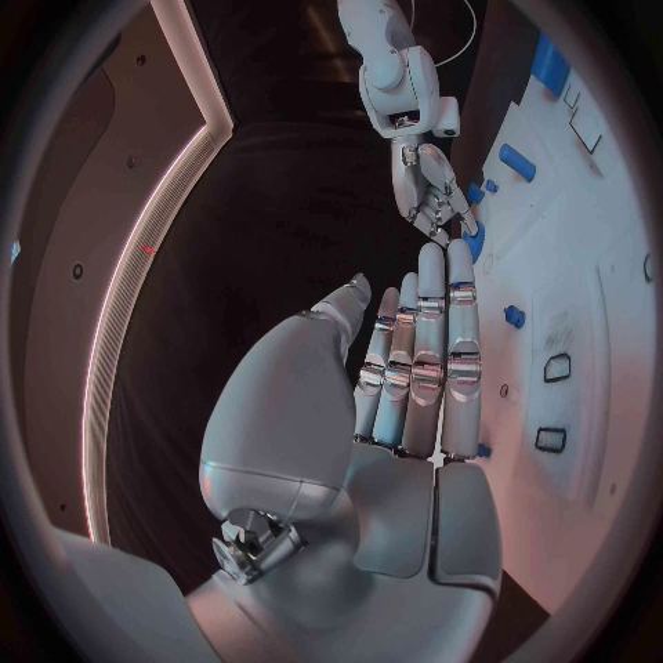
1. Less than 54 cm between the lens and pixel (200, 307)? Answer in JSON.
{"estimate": false}
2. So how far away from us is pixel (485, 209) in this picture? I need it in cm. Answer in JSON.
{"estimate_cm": 21.5}
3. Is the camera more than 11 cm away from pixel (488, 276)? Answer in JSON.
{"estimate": true}
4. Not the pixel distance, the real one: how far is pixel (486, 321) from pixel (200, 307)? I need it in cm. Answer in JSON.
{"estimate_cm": 98.4}
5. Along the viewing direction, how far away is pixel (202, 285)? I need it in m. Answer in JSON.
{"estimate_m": 0.766}
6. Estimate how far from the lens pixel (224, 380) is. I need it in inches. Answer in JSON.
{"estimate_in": 26.6}
